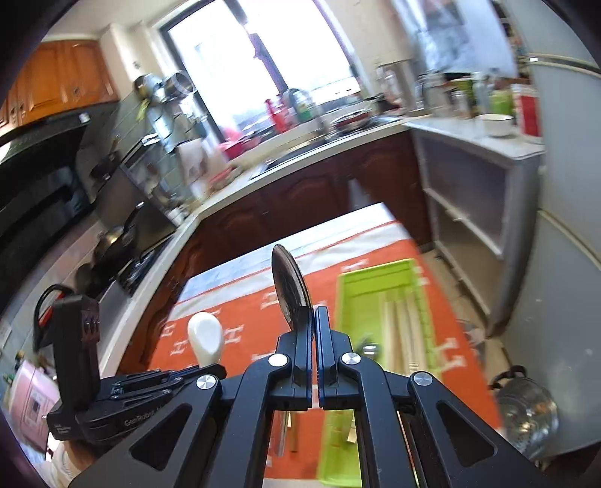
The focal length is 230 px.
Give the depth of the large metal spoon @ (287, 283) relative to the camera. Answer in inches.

It's about 5.1 in away.

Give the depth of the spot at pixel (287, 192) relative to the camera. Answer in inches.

It's about 40.4 in away.

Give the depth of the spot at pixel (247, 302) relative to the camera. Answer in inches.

It's about 19.3 in away.

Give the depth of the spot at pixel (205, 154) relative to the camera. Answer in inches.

It's about 49.5 in away.

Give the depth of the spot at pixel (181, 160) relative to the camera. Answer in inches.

It's about 40.1 in away.

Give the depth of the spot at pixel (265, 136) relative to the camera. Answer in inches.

It's about 56.5 in away.

